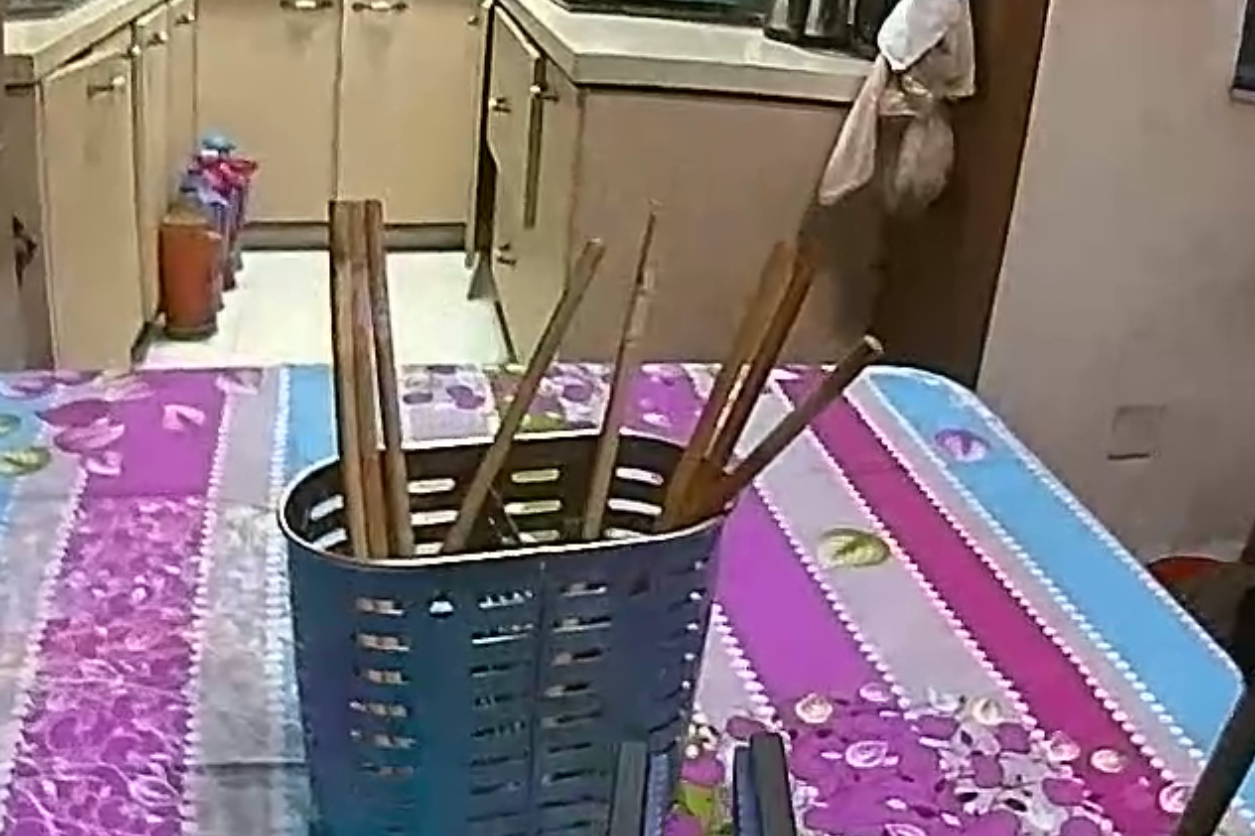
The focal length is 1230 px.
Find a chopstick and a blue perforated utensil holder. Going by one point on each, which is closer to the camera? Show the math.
Chopstick: pixel (600, 475), depth ≈ 44.1 cm
Blue perforated utensil holder: pixel (469, 699), depth ≈ 39.1 cm
Compare the depths: 39.1 < 44.1
Closer to the camera: blue perforated utensil holder
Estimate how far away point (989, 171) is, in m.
1.682
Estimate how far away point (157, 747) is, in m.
0.462
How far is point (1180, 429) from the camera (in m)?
1.959
